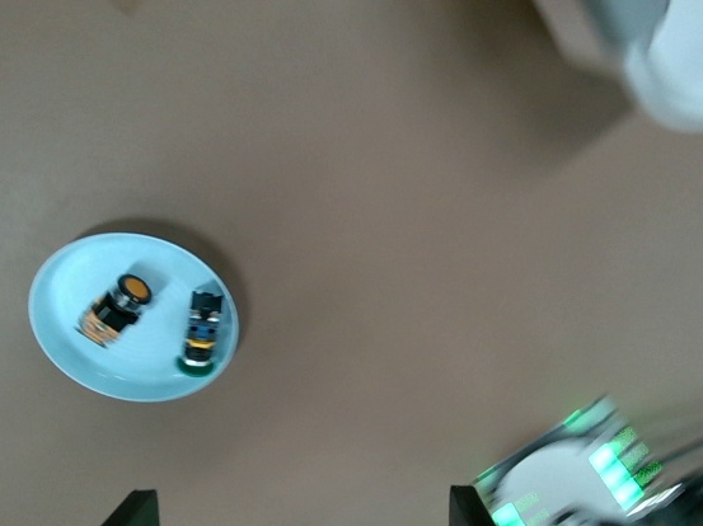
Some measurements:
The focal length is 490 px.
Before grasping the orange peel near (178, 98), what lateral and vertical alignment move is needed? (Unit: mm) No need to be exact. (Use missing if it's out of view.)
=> missing
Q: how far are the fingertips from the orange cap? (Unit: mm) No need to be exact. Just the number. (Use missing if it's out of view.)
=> 336
